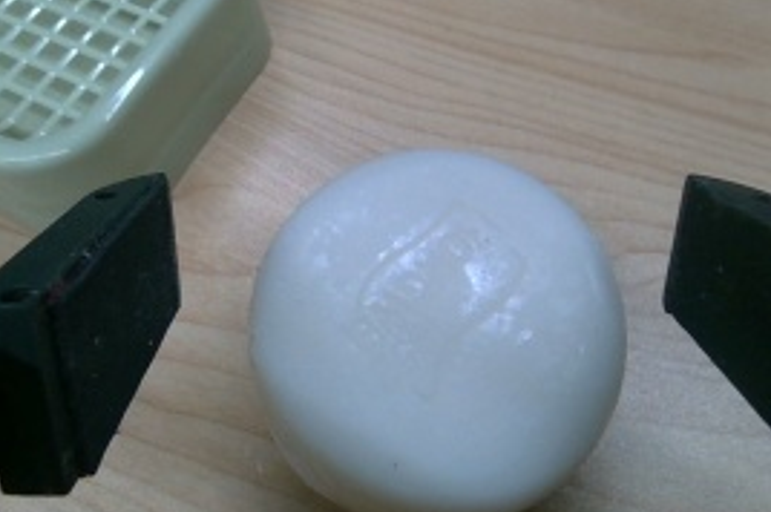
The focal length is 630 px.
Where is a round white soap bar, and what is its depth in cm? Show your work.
Location: (441, 323)
Endpoints: (251, 340), (622, 340)
Apparent span = 622 - 251 = 371 px
Actual span: about 6.0 cm
Distance = focal length * actual span / apparent span = 630 * 6.0 / 371 = 10.2 cm
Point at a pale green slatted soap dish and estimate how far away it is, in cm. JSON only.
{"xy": [12, 21], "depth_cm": 16.6}
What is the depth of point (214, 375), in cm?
13.5
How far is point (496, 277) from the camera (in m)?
0.104
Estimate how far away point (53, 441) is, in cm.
6.4
